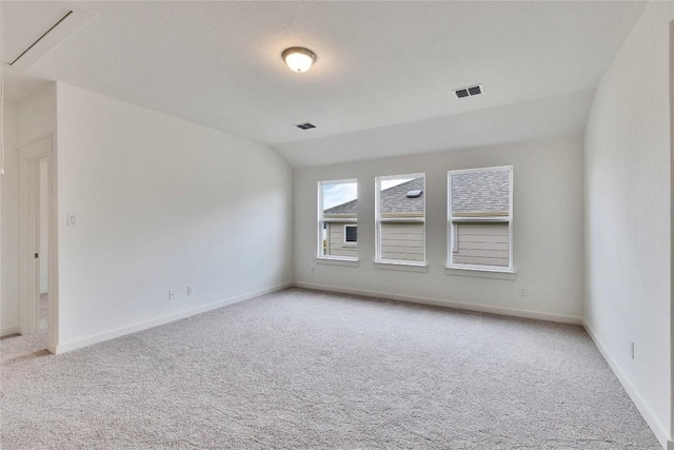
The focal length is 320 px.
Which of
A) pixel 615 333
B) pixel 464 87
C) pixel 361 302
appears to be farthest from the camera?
pixel 361 302

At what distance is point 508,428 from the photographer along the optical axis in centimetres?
197

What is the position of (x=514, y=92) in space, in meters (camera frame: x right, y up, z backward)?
(1.85, 1.38, -3.33)

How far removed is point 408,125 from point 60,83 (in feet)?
12.7

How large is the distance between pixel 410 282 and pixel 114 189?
418cm

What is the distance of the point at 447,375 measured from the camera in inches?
105

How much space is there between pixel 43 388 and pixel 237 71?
299cm

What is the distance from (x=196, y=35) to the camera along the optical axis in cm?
233

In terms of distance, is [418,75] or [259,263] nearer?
[418,75]

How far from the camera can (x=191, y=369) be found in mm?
2770

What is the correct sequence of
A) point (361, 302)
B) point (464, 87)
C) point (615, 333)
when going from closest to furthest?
point (615, 333)
point (464, 87)
point (361, 302)

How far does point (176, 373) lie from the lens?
269 cm

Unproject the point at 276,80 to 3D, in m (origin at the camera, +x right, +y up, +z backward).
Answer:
(-0.58, 1.38, -3.07)

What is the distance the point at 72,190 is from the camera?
10.5 feet

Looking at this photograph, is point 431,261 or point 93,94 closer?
point 93,94

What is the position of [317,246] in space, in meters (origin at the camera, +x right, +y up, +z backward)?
(-0.37, -0.40, -6.02)

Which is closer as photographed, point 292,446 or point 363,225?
point 292,446

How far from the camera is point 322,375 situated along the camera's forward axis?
2.66 metres

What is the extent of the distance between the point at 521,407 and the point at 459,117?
10.5ft

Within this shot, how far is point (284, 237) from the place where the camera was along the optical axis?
6.10 meters

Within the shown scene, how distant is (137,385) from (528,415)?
9.32ft

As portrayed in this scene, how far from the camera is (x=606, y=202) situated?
115 inches

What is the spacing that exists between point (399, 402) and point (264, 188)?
165 inches
